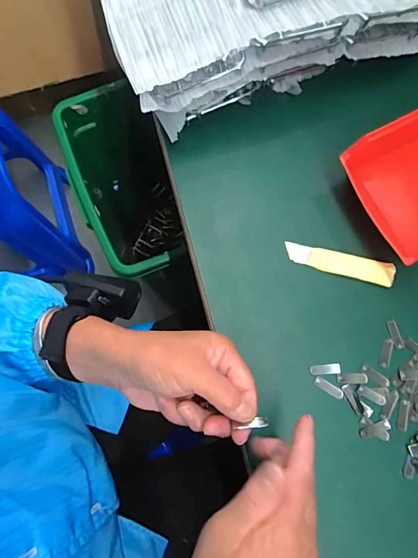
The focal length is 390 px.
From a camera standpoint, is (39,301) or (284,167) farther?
(284,167)

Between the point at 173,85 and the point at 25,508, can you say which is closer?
the point at 25,508

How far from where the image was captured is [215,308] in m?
0.375

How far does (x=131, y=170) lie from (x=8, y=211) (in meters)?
0.261

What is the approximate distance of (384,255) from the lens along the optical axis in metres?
0.374

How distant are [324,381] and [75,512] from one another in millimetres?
227

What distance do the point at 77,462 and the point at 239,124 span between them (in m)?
0.360

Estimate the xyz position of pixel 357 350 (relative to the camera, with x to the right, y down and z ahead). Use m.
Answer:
(0.138, 0.067, 0.361)

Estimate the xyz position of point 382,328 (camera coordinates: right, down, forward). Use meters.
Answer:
(0.163, 0.047, 0.365)

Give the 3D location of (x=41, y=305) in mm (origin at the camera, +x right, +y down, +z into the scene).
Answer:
(-148, 23, 348)

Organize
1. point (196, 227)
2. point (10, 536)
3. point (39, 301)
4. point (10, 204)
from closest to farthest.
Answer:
1. point (10, 536)
2. point (39, 301)
3. point (196, 227)
4. point (10, 204)

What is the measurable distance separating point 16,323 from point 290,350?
24.3 cm

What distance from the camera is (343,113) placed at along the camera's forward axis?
405 millimetres

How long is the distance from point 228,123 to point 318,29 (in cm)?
11.9

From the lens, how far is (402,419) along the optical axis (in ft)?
1.131

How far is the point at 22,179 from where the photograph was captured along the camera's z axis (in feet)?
3.951

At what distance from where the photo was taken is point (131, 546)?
42.5cm

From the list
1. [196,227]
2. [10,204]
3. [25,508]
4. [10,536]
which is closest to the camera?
[10,536]

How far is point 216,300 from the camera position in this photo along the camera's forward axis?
37.7 centimetres

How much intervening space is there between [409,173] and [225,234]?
196 millimetres

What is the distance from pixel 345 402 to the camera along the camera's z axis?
0.349m

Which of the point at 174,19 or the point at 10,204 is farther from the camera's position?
the point at 10,204

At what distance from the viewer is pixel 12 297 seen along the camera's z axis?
33.8 cm
